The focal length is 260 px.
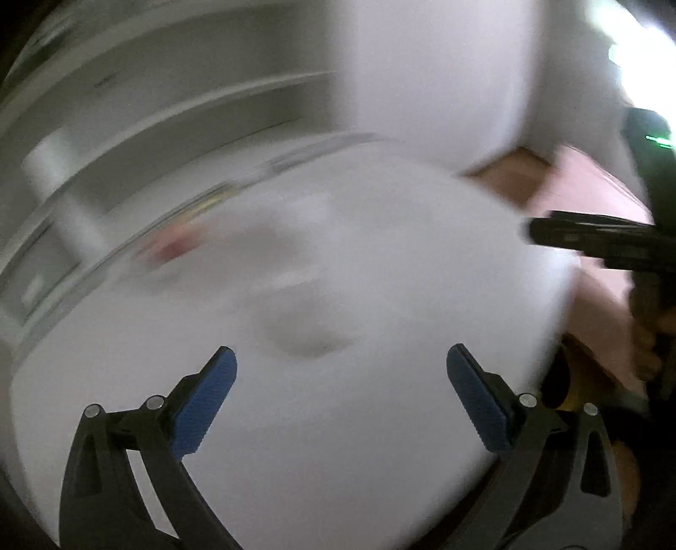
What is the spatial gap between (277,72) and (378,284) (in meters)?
0.488

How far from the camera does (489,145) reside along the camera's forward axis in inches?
55.14

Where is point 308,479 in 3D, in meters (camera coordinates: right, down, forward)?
(-0.019, 0.132, 0.129)

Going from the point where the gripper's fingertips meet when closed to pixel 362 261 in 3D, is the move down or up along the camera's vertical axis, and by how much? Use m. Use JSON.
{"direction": "up", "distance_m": 0.048}

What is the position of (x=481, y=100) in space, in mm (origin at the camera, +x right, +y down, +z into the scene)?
(757, -928, 998)

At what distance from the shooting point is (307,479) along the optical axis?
129 mm

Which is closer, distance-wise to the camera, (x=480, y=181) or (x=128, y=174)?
(x=128, y=174)

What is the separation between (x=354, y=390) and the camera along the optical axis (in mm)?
171

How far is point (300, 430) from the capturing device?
15.2 centimetres

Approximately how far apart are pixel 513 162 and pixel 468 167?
0.974 meters

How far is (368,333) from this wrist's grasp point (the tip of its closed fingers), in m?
0.074

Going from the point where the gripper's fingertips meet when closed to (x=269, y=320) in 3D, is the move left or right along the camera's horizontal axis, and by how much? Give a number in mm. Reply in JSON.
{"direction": "left", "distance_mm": 56}

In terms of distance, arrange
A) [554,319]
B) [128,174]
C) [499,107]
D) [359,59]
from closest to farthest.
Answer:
[554,319] → [128,174] → [359,59] → [499,107]

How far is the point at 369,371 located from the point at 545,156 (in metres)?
2.976

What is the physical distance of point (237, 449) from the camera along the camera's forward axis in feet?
0.459

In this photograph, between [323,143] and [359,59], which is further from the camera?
[359,59]

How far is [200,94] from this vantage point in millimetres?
340

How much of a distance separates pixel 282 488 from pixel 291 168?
383 mm

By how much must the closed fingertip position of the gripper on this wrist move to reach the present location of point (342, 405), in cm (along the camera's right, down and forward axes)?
(0.3, 5.5, 3.3)

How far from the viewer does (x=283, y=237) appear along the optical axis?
0.269 m

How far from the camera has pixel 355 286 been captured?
0.229 m

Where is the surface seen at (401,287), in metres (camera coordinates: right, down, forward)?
(0.056, 0.011, 0.227)

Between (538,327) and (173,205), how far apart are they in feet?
1.559

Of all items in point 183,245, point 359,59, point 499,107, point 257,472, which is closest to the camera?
point 257,472

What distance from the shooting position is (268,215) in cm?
29.3

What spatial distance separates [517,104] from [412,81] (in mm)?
1532

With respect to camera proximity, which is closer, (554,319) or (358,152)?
(554,319)
